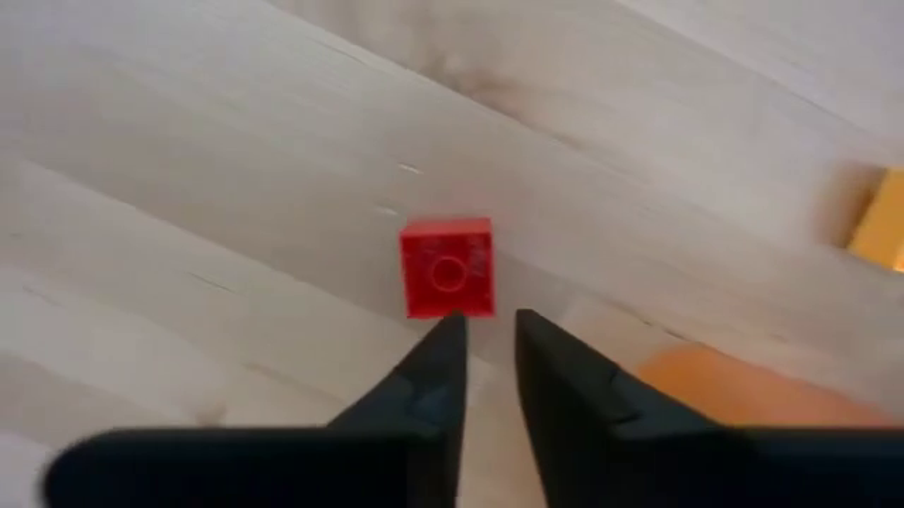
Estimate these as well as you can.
- Suppose something hits the small square red block at (447, 246) on the side opposite the yellow block at (877, 244). Does the small square red block at (447, 246) move right or left in the image?
= right
- In a left-right mirrored copy of the photo, which side of the small square red block at (447, 246) is the yellow block at (877, 244) on, right or left?
= left
